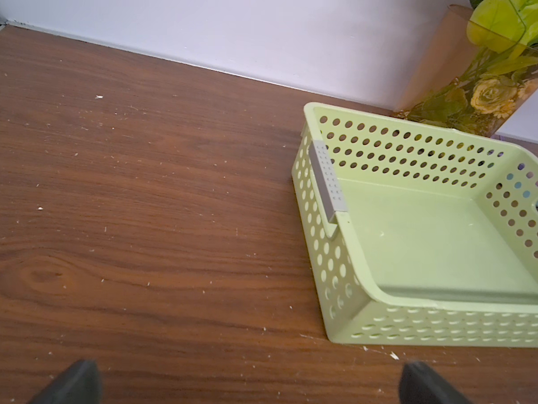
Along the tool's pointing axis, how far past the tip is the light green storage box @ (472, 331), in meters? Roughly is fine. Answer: The axial distance from the jaws to the light green storage box @ (472, 331) is 0.09 m.
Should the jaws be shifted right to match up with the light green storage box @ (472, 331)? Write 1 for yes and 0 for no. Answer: 1
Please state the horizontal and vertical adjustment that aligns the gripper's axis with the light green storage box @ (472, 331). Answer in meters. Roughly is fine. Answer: To line the gripper up with the light green storage box @ (472, 331) in its own frame, it should move 0.16 m right and 0.10 m down.
